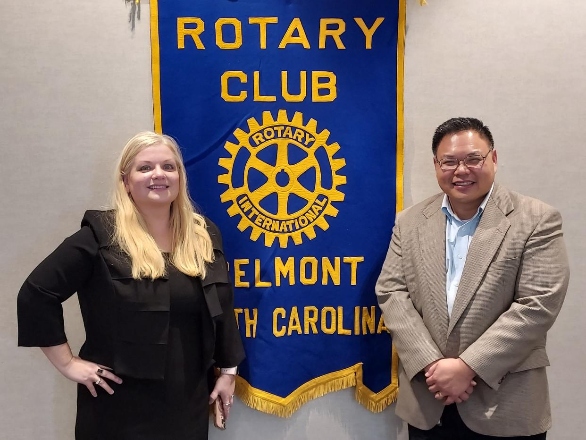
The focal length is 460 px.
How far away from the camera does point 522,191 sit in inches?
80.4

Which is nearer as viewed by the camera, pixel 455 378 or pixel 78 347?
pixel 455 378

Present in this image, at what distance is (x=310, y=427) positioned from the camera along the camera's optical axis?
207cm

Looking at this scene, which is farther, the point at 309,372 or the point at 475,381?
the point at 309,372

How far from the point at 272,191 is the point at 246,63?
547mm

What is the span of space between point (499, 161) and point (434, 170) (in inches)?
11.2

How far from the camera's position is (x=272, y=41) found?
192 cm

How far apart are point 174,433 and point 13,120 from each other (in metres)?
1.42

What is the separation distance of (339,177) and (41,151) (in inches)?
49.7

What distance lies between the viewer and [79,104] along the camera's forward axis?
76.3 inches

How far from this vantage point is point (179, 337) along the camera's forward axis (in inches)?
63.0

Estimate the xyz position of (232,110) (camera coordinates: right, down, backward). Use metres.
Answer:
(-0.26, -0.46, -1.95)

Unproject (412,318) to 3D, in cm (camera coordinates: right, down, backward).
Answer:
(43, 35, -166)

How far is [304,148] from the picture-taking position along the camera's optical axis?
6.47 ft

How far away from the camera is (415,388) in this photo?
1.67 metres

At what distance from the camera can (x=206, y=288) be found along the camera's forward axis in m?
1.62

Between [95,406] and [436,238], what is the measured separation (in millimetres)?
1334

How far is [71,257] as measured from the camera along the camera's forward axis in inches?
59.8

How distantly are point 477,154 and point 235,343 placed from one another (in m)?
1.11

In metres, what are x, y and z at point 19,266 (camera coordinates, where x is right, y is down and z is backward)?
(-1.17, 0.20, -1.98)

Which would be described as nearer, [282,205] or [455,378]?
[455,378]
